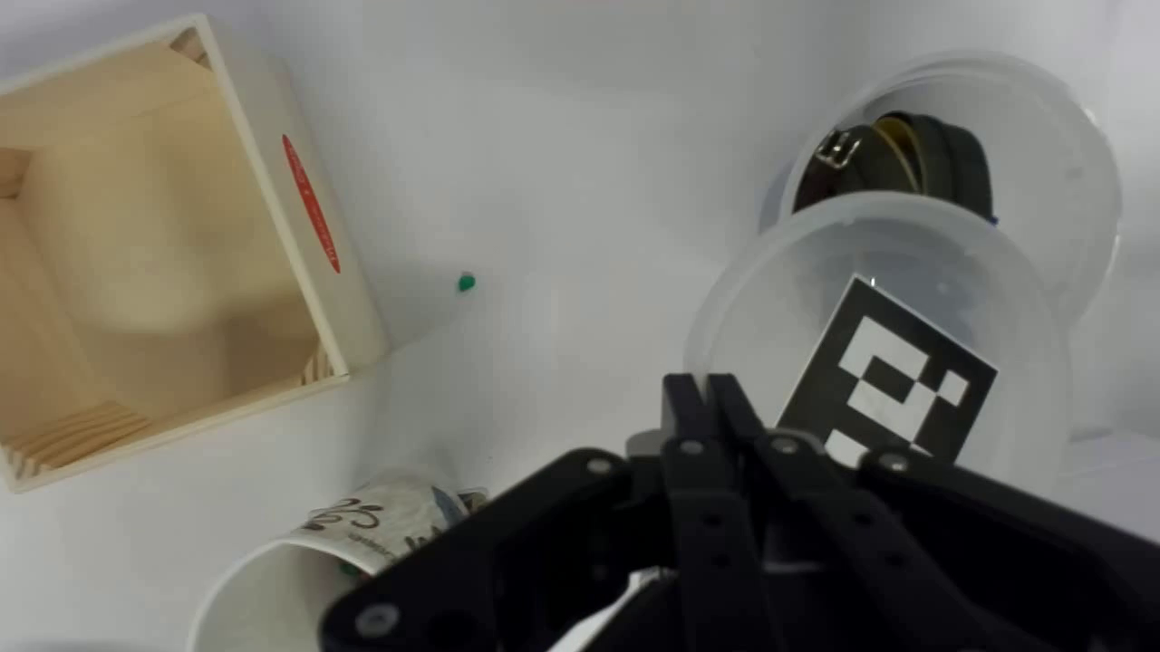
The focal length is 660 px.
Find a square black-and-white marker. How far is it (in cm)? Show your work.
Location: (892, 388)
Endpoints: (815, 352), (969, 431)
Apparent span = sqrt((969 - 815)**2 + (431 - 352)**2) = 173 px
True span ~ 5.1 cm
Distance = focal length * true span / apparent span = 660 * 5.1 / 173 = 19.5 cm
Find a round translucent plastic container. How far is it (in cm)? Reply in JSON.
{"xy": [895, 238], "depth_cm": 18.2}
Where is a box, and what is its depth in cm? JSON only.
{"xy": [187, 318], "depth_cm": 29.6}
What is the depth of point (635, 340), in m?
0.31
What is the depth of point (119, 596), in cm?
32.1
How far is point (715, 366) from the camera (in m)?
0.18
